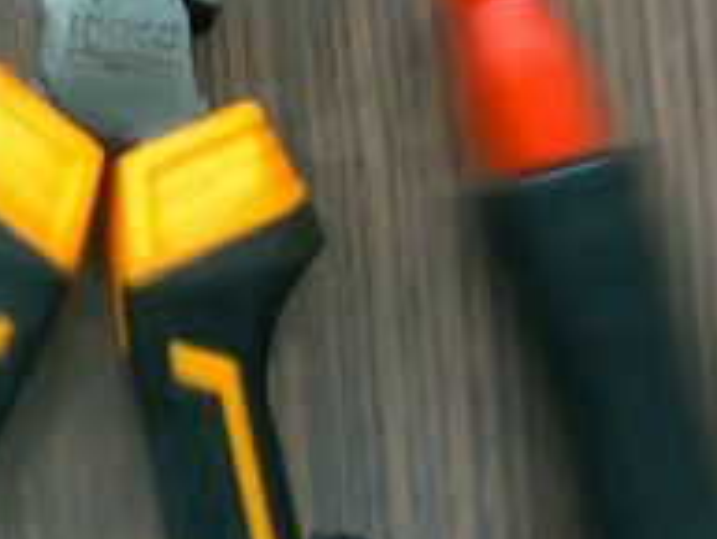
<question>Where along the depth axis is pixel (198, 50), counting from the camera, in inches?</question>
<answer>Somewhere near 5 inches.</answer>
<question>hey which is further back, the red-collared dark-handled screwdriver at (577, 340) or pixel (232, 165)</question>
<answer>That's the red-collared dark-handled screwdriver at (577, 340).</answer>
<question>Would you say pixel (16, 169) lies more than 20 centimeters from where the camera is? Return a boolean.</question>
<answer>false</answer>
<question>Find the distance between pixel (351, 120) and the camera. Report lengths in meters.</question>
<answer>Depth: 0.13 meters.</answer>
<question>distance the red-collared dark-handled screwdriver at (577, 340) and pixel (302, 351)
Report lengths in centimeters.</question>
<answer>3 centimeters</answer>
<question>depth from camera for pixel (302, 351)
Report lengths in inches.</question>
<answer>The camera is 5 inches from pixel (302, 351).</answer>
